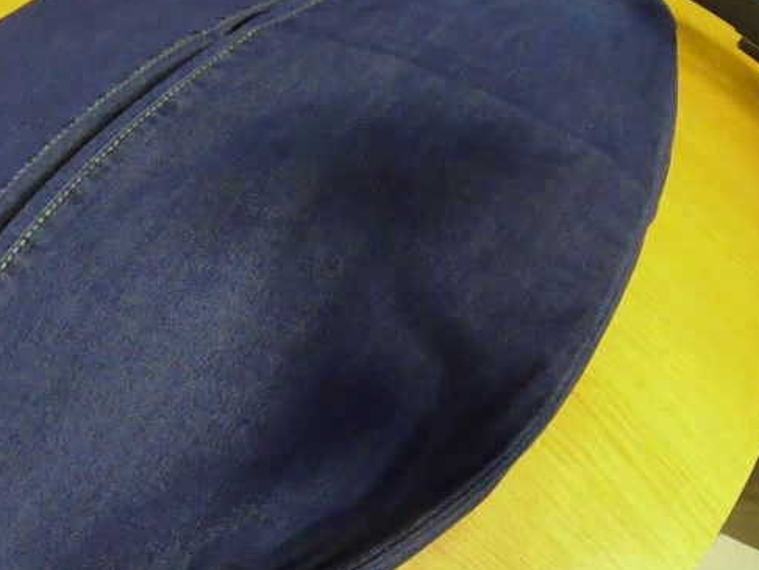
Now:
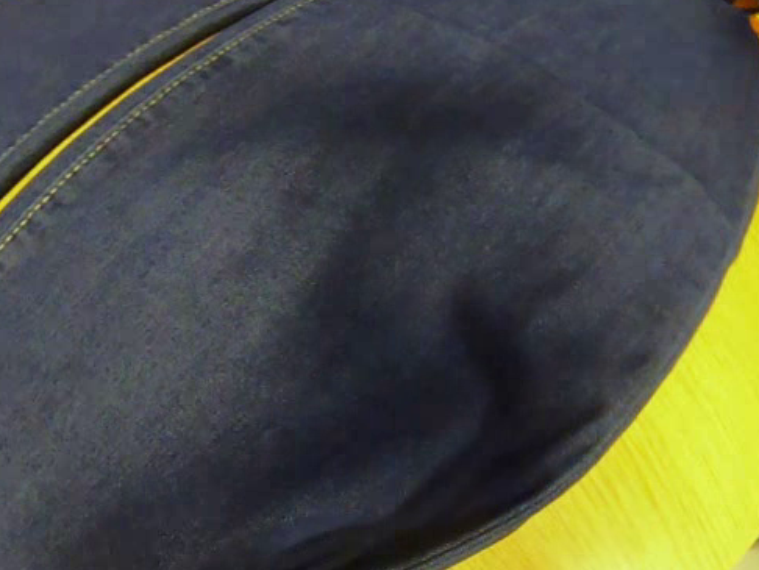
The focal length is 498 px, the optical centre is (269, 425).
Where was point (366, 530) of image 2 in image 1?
[349, 513]
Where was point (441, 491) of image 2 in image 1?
[414, 468]
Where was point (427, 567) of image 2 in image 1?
[415, 543]
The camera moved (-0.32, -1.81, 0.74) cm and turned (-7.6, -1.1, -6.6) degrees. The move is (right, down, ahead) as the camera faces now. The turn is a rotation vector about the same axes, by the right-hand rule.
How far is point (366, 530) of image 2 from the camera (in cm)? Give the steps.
In image 1: (349, 513)
Lens distortion: too large to triangulate
Depth by eye ≈ 11.9 cm
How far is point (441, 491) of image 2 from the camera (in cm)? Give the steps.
In image 1: (414, 468)
Lens distortion: too large to triangulate
Depth by eye ≈ 11.7 cm
